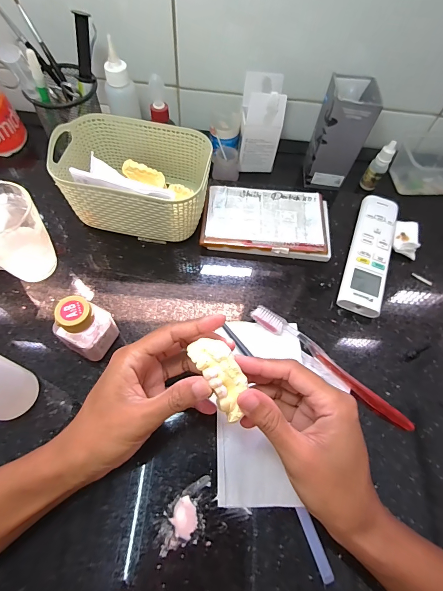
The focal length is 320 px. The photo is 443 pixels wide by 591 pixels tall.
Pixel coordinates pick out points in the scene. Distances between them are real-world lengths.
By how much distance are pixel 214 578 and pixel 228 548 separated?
0.022m

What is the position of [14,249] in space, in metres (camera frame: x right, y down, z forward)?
(-0.206, -0.046, 0.317)

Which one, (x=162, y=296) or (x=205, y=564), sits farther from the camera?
(x=162, y=296)

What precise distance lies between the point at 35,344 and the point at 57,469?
15.2 centimetres

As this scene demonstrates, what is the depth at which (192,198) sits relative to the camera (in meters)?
0.331

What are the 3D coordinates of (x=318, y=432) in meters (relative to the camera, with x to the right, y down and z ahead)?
(0.068, 0.096, 0.223)

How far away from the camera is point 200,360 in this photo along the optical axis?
0.236m

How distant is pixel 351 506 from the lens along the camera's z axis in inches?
8.02

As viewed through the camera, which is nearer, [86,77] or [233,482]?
[233,482]

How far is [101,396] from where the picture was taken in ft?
0.775

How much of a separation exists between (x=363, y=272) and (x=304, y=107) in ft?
0.966

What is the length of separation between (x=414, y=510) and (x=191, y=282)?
30.5 cm

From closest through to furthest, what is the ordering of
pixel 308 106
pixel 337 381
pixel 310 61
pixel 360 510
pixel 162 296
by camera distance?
pixel 360 510 < pixel 337 381 < pixel 162 296 < pixel 308 106 < pixel 310 61

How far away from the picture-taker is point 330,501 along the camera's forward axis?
206 mm

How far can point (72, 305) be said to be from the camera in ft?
0.906

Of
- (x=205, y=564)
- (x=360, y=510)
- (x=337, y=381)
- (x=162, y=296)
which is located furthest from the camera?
(x=162, y=296)

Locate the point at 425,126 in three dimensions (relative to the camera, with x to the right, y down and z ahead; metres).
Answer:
(0.330, -0.273, 0.514)

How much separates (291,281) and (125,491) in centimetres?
27.5

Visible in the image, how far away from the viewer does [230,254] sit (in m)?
0.397

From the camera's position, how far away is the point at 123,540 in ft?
0.843

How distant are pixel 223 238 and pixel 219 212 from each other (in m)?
0.038

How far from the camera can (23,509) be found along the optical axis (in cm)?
21.9
